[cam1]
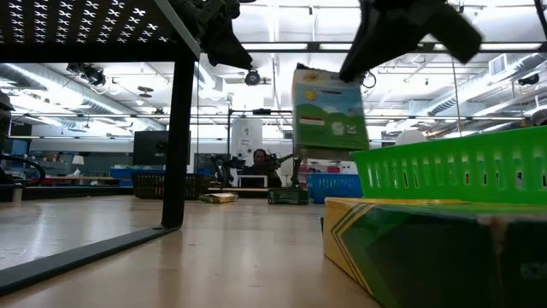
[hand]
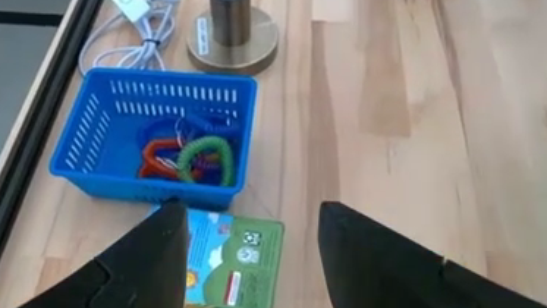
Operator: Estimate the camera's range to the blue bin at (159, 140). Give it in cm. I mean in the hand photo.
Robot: 40.0 cm
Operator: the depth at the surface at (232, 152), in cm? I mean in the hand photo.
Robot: 41.8 cm
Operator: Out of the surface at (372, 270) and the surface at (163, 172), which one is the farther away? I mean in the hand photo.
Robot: the surface at (163, 172)
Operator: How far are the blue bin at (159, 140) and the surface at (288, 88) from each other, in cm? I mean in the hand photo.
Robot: 14.6 cm
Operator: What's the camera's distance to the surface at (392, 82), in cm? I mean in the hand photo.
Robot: 48.4 cm
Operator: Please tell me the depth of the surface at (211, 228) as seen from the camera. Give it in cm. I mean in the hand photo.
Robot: 36.2 cm
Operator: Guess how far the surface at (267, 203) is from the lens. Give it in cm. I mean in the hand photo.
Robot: 40.7 cm
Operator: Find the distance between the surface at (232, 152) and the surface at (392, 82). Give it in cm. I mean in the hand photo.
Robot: 17.9 cm
